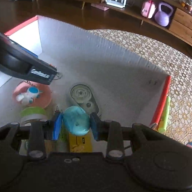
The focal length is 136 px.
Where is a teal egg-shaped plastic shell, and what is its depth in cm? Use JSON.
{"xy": [76, 120], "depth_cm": 12.6}
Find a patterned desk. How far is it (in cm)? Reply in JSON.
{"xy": [188, 86], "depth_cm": 28.7}
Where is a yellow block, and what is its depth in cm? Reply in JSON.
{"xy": [80, 142], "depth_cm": 17.9}
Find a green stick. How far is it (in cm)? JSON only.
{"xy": [164, 116], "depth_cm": 22.2}
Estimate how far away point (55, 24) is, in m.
0.246
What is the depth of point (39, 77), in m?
0.127
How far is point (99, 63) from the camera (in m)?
0.240
